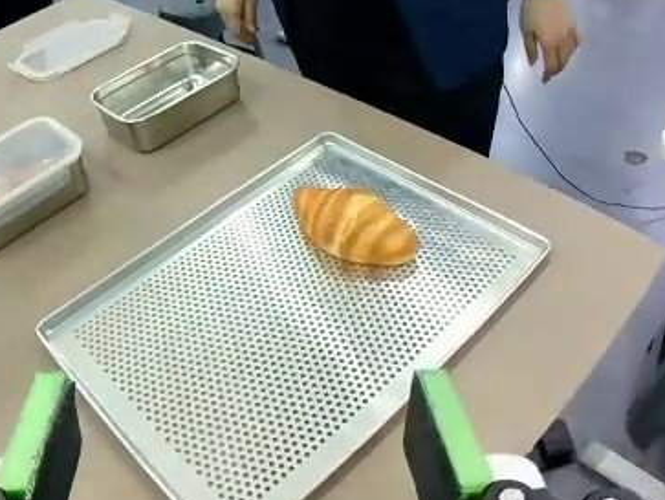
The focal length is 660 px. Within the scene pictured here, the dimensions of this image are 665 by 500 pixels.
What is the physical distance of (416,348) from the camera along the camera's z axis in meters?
0.567

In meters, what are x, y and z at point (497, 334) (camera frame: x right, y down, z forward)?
(0.145, 0.074, 0.570)

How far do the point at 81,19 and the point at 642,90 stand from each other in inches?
82.91

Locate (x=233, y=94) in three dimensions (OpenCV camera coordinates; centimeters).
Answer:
(-12.9, -20.6, 85.2)

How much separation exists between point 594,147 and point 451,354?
184.9 centimetres

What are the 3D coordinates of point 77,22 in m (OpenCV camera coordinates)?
(-0.463, -0.417, 1.106)

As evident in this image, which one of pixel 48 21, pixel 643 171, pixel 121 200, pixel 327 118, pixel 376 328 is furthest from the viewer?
pixel 643 171

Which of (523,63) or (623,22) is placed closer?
(523,63)

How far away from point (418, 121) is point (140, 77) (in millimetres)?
458

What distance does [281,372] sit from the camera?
1.833 ft

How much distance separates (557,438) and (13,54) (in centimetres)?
134.5

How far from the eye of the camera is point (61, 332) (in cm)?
60.3

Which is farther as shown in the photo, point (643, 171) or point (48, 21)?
point (643, 171)

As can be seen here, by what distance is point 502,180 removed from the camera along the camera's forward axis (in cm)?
71.1

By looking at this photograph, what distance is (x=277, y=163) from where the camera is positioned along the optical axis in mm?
739

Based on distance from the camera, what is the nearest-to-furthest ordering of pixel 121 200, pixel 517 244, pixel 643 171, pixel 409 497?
pixel 409 497 → pixel 517 244 → pixel 121 200 → pixel 643 171

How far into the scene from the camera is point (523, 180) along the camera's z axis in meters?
0.707

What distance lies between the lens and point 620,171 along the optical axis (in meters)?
2.057

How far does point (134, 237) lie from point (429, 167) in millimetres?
334

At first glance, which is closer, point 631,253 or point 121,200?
point 631,253

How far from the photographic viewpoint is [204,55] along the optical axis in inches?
35.05

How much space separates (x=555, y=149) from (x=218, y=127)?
1629 millimetres

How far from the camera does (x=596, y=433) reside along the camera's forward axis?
1.395 meters
